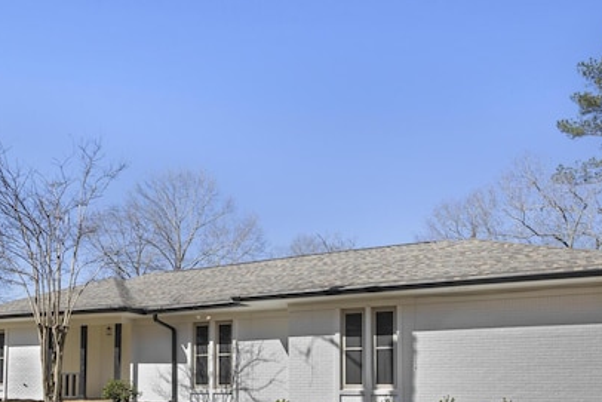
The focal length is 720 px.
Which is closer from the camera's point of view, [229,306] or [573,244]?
[229,306]

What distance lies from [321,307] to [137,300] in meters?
6.38

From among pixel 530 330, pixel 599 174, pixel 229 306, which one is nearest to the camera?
pixel 530 330

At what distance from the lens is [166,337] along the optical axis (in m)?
18.4

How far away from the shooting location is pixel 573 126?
97.0ft

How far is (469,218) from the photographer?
35.4 metres

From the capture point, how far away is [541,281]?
41.9ft

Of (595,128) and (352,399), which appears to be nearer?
(352,399)

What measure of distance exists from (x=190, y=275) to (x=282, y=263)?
11.1 feet

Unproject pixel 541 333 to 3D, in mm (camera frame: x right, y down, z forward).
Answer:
(4303, 2380, 13194)

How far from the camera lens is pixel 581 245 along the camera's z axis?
29.4 m

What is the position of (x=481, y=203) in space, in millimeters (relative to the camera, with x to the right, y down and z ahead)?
(8428, 172, 34689)

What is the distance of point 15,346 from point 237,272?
23.1ft

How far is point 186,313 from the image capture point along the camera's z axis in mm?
17624

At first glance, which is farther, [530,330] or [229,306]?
[229,306]

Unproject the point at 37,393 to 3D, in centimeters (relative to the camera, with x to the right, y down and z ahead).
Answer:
(-751, 550, 1973)

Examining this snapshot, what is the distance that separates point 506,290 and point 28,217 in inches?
422

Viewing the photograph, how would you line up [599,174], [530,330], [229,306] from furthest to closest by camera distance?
[599,174] → [229,306] → [530,330]

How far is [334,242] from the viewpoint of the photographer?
44.4 m

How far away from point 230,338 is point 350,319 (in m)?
3.66

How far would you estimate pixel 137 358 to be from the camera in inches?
740

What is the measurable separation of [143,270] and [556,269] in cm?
2969

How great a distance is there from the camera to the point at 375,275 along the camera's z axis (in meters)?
15.6
